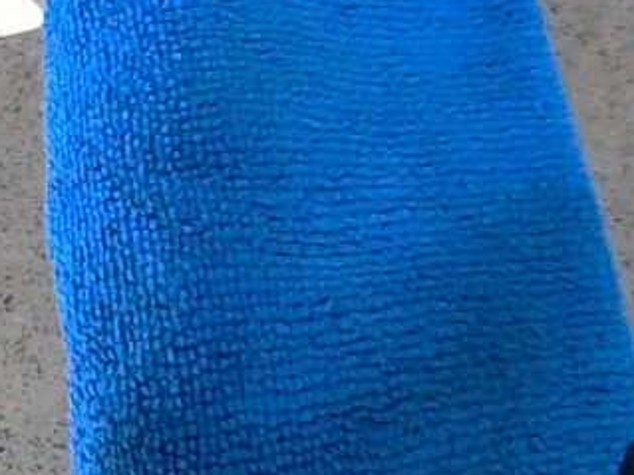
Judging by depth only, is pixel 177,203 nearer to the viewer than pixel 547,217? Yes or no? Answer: Yes.
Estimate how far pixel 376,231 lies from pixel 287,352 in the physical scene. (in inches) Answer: 1 inch.
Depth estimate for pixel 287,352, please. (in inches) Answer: 5 inches.
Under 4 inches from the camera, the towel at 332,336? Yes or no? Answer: No.
